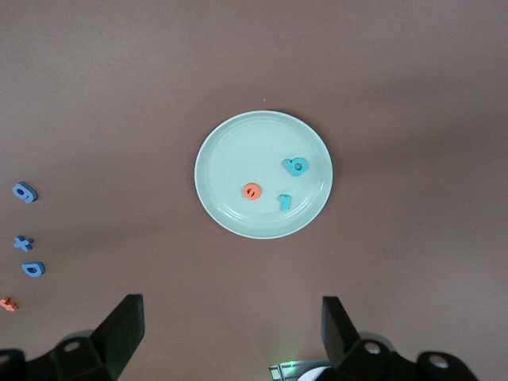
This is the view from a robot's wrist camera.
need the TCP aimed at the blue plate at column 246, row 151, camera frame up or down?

up

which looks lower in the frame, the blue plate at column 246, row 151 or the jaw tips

the jaw tips

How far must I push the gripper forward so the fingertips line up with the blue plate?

29.7 cm

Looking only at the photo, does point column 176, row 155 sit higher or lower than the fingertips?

higher

